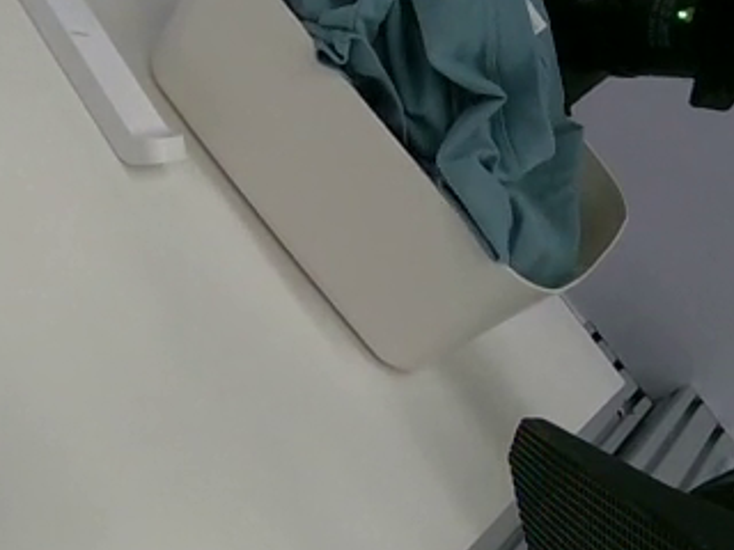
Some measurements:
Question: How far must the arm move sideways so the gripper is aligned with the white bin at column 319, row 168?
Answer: My estimate is 3.3 centimeters to the right.

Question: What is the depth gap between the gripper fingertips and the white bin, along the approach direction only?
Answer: About 31.5 centimeters, forward only.

